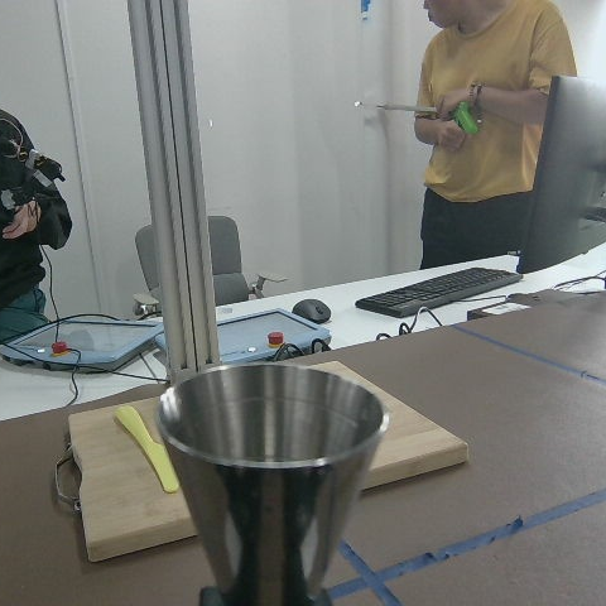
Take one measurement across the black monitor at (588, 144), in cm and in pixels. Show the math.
Real size ≈ 30.6 cm
Endpoints: (568, 257), (600, 81)
Apparent size = √((600 − 568)² + (257 − 81)²) = 179 px
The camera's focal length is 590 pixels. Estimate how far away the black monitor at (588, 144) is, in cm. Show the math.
Depth = focal length × real size ÷ apparent size = 590 × 30.6 ÷ 179 = 100.9 cm
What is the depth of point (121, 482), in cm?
49.8
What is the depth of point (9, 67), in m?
2.29
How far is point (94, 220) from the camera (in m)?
2.53
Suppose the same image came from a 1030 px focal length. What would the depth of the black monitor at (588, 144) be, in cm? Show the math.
Depth = focal length × real size ÷ apparent size = 1030 × 30.6 ÷ 179 = 176.1 cm
